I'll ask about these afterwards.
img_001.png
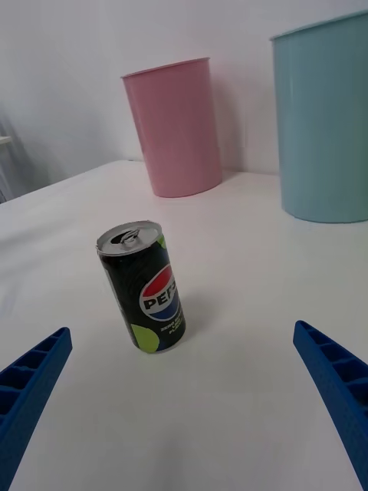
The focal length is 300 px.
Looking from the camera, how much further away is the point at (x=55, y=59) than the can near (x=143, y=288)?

747 millimetres

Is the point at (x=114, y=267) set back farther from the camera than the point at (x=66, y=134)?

no

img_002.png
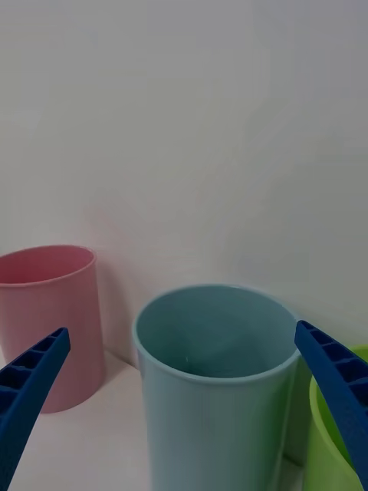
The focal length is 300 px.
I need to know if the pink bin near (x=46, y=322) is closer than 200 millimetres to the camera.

no

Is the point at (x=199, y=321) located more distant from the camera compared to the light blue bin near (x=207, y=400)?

yes

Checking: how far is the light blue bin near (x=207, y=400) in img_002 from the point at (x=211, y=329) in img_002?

155 millimetres

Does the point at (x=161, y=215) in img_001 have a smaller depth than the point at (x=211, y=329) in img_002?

no

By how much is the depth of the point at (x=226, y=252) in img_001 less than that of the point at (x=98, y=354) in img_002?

118 millimetres

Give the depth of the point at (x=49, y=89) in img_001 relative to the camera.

1100 millimetres

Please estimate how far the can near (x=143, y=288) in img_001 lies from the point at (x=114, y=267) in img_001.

26 millimetres

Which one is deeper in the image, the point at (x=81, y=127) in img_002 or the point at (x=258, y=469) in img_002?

the point at (x=81, y=127) in img_002

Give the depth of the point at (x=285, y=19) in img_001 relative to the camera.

453 millimetres

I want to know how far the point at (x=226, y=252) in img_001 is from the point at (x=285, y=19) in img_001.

376 millimetres

